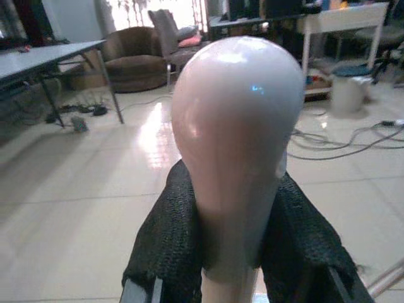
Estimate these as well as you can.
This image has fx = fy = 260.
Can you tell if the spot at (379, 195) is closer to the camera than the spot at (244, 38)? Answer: no
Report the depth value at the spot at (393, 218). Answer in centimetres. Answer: 95.0
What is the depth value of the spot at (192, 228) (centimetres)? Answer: 6.4
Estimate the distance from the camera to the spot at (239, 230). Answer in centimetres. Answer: 6.4
